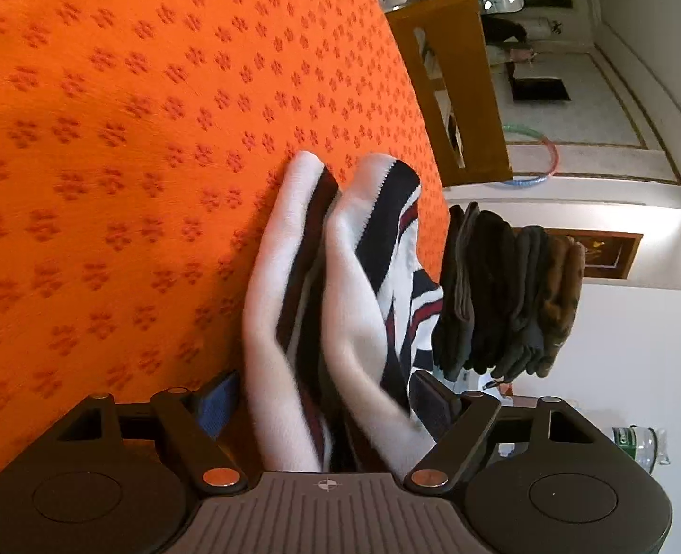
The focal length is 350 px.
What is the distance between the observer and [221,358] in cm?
16.8

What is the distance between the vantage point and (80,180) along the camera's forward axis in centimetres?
10.1

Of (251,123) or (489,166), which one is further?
(489,166)

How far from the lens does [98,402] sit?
7.7cm

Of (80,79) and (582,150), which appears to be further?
(582,150)

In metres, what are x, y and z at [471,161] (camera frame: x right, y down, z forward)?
(0.289, -0.256, 0.721)

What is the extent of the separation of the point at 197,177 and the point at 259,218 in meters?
0.046

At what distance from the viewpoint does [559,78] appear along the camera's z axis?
10.801ft

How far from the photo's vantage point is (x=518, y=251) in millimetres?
537

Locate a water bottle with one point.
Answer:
(640, 443)

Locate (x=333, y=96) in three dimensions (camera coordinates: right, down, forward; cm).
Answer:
(-0.4, -14.7, 26.3)

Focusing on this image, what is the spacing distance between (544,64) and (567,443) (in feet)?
17.242

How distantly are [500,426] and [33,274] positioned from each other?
150 millimetres

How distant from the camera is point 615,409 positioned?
0.869 meters

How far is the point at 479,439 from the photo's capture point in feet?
0.233

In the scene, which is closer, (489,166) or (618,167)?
(489,166)

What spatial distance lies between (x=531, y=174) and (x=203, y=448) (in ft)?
10.611

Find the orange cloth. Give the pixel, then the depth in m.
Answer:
(119, 173), 0.116 m

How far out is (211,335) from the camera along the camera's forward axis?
0.533ft
